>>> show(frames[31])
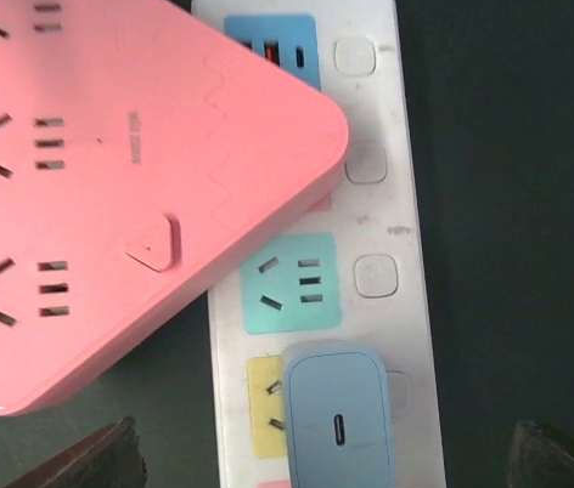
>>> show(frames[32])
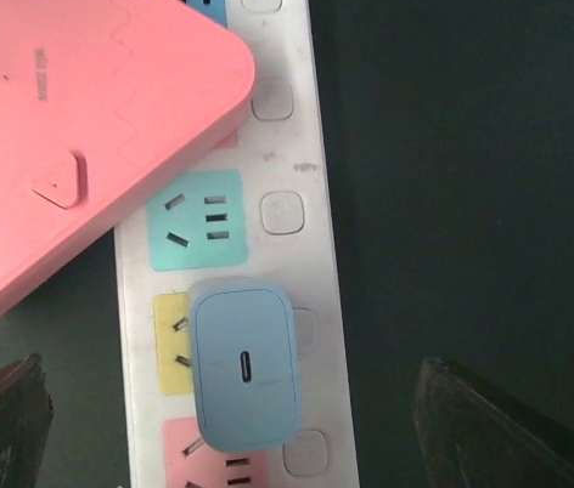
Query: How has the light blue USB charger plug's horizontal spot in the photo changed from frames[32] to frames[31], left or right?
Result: right
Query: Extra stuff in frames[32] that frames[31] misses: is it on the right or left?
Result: right
